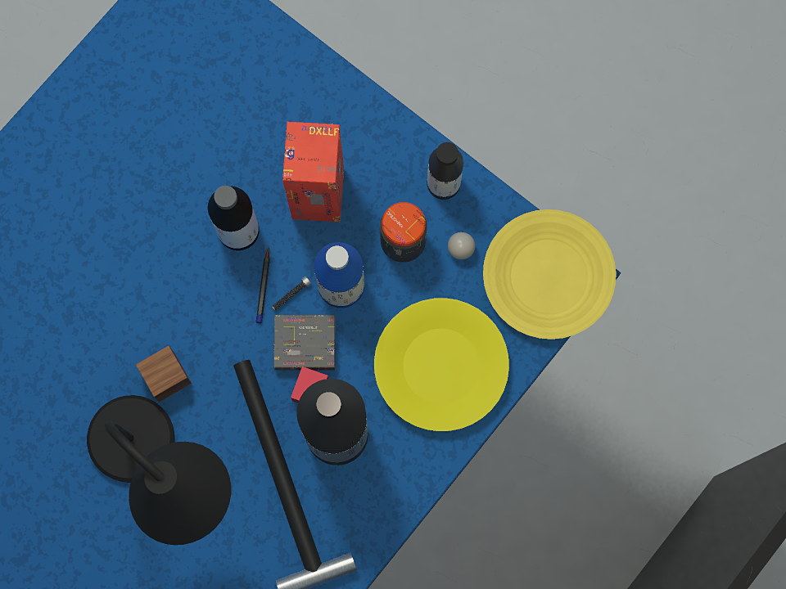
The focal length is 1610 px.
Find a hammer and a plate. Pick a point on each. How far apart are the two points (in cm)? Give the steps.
Hammer: at (288, 493), depth: about 223.5 cm
Plate: at (441, 364), depth: about 229.4 cm
Difference in the image plane: about 27.8 cm
Depth difference = 229.4 - 223.5 = 5.9 cm
Distance = sqrt(difference in the image plane^2 + depth difference^2) = sqrt(27.8^2 + 5.9^2) = 28.4 cm
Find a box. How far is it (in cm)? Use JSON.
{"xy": [313, 171], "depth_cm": 213.9}
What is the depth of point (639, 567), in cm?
304.7
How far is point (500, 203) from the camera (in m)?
2.35
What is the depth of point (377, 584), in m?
3.04
